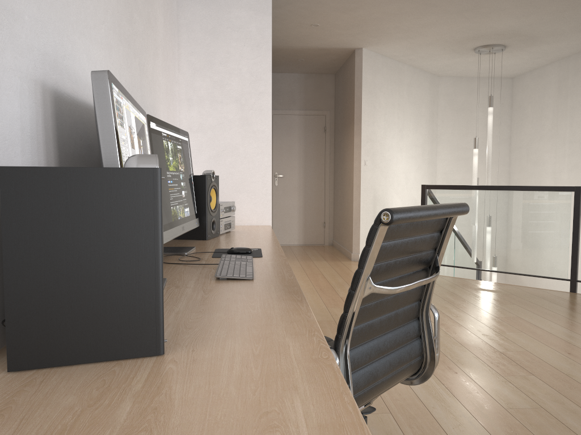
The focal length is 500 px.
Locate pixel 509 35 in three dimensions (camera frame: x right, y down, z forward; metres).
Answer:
(2.49, -2.07, 5.72)

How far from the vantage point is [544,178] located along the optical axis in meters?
7.24

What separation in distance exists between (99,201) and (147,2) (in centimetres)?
173

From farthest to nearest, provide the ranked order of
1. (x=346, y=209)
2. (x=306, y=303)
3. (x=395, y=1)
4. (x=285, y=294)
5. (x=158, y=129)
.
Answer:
(x=346, y=209)
(x=395, y=1)
(x=158, y=129)
(x=285, y=294)
(x=306, y=303)

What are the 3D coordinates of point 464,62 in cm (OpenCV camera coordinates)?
(244, -217, 705)

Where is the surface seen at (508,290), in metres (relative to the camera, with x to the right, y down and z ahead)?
(2.09, 0.70, 4.81)

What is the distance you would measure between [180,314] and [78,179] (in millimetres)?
451

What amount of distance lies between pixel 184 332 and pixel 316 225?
277 inches

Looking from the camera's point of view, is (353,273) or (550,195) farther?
(353,273)

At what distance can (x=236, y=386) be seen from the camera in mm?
750

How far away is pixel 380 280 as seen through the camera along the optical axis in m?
1.30

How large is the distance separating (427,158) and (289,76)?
8.21ft

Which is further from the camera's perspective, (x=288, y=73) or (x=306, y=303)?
(x=288, y=73)

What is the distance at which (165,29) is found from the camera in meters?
2.73

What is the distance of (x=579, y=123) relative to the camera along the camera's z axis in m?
6.49

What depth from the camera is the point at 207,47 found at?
324 cm

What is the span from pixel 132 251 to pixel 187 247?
53.6 inches

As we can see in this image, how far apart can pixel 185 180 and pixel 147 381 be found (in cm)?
159

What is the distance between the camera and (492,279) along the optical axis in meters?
6.42

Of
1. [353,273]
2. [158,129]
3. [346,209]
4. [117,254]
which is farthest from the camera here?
[346,209]

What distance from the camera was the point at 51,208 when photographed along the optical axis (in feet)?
2.62

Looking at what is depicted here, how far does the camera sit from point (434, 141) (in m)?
8.01

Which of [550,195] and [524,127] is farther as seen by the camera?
[524,127]
